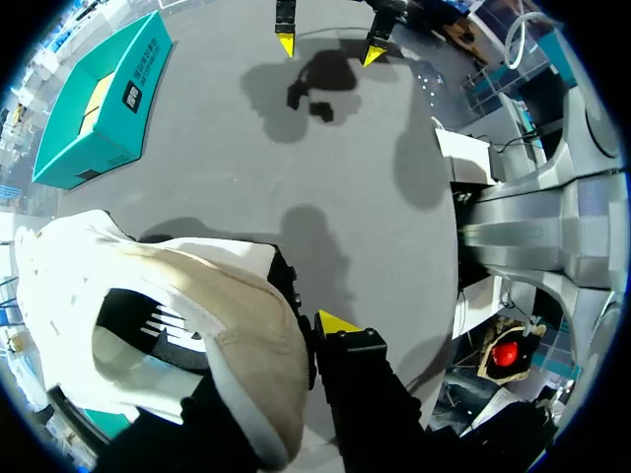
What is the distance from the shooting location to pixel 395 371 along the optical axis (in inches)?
13.35

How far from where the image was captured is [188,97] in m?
0.296

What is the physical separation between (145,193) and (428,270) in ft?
1.788

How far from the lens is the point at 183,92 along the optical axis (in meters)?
0.294

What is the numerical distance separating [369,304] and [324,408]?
25.1 centimetres

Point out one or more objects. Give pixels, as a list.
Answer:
- white shoe (197, 295)

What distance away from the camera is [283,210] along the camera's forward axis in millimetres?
318

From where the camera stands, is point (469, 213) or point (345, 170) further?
point (469, 213)

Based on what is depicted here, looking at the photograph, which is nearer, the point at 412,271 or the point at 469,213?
the point at 412,271

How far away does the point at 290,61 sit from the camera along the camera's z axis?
32.2 cm

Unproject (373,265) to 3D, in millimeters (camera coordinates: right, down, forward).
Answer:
(111, 52, 335)

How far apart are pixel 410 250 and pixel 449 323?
215 millimetres

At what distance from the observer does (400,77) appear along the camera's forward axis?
35.4 centimetres

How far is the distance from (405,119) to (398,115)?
0.057ft

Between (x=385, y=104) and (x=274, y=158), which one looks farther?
(x=385, y=104)

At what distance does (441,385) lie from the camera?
0.356 metres

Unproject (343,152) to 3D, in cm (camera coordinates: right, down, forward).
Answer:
(6.2, -14.0, 33.2)

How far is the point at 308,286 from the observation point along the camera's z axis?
0.321 metres
